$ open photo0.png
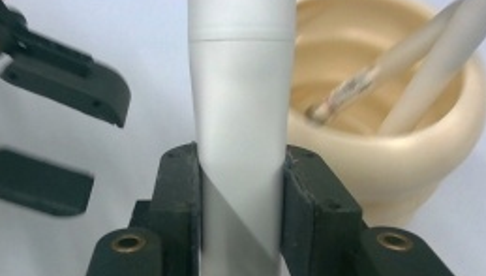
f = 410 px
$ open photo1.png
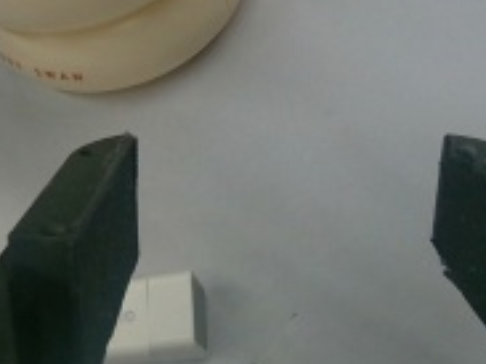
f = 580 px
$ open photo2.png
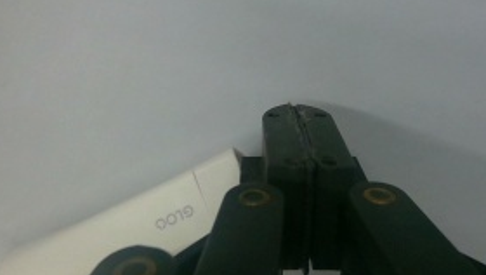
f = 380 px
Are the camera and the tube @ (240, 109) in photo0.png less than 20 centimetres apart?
yep
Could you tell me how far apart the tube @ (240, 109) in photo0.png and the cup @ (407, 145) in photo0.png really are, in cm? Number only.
7.7
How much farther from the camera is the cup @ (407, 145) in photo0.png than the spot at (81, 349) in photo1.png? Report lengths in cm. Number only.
6.7
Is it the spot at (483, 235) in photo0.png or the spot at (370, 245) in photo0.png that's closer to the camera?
spot at (370, 245) in photo0.png
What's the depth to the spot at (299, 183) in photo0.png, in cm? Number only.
8.7
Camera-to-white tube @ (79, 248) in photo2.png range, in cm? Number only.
10.1
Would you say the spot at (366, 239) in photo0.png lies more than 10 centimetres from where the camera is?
nope
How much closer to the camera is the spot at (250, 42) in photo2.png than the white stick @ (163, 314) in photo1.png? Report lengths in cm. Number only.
2.6
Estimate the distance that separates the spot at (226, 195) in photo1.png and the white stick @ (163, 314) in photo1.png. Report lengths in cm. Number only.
4.7
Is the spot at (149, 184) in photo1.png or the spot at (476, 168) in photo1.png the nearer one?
spot at (476, 168) in photo1.png
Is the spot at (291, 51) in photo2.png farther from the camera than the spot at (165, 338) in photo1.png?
nope
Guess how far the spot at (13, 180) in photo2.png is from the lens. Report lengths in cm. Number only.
13.2
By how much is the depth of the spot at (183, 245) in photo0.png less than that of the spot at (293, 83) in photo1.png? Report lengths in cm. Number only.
11.9
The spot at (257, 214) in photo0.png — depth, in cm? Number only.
9.3
